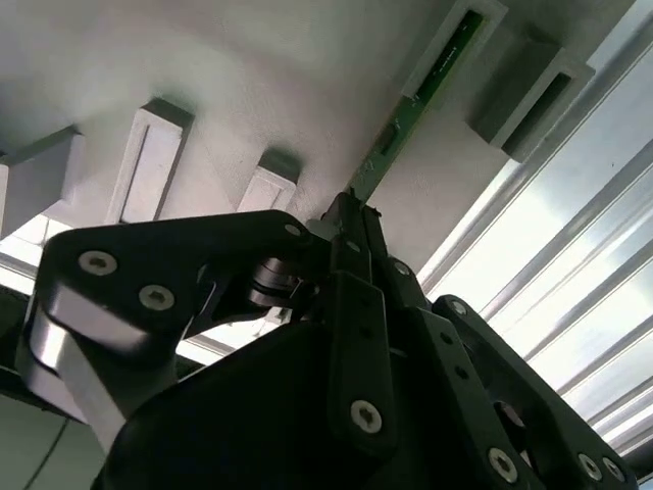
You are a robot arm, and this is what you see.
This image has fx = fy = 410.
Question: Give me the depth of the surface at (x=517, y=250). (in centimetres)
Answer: About 19.6 centimetres.

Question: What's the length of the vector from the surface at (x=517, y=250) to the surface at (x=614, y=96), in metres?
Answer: It comes to 0.075 metres.

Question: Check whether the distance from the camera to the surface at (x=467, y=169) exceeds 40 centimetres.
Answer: no

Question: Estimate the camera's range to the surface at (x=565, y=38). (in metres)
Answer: 0.142 metres or so.

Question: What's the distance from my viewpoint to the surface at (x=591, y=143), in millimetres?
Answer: Approximately 167 millimetres.

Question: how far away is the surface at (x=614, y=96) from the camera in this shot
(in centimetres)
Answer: That's 15.8 centimetres.

